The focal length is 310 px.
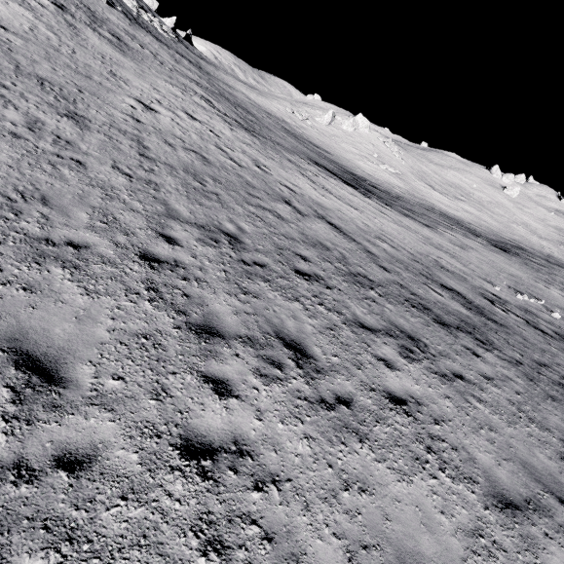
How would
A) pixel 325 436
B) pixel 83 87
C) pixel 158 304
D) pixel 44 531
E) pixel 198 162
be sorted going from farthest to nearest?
pixel 83 87 > pixel 198 162 > pixel 158 304 > pixel 325 436 > pixel 44 531

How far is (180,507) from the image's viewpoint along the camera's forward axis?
330 centimetres

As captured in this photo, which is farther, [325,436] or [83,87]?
[83,87]

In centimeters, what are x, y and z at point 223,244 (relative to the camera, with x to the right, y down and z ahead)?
(-157, -99, 831)

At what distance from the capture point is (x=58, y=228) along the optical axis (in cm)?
607

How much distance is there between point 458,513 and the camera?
4726mm

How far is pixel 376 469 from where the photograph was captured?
4.75 m

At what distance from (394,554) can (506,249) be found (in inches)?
1514

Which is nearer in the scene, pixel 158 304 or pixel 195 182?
pixel 158 304

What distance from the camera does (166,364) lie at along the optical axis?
4659mm

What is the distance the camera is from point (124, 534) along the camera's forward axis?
294cm

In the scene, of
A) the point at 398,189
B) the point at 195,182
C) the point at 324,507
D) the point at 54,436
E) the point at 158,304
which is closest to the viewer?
the point at 54,436

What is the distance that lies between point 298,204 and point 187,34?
69.3 m

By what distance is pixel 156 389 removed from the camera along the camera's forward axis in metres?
4.28

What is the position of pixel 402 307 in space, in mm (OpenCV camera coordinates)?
(3842, 810, 10043)

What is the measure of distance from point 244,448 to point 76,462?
1.94 meters

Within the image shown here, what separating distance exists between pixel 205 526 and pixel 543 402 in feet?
32.2

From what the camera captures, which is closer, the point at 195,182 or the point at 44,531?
the point at 44,531

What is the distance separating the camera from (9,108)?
9.25 m

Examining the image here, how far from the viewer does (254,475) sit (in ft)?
12.8

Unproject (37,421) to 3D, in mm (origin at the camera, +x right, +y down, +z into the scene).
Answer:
(-2732, 1555, 3380)

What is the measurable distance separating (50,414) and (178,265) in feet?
12.5

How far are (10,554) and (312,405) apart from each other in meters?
3.89
